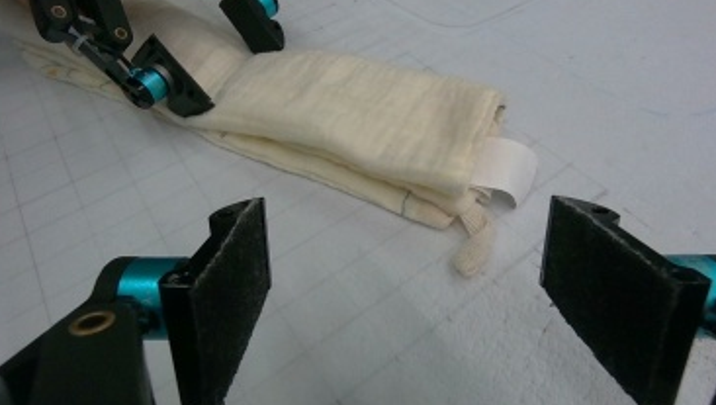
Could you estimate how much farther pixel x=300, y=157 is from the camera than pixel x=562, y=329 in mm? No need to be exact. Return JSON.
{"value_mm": 53}
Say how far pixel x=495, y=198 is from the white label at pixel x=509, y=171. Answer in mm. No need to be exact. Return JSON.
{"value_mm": 13}
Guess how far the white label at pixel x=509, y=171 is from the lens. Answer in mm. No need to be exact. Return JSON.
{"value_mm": 181}
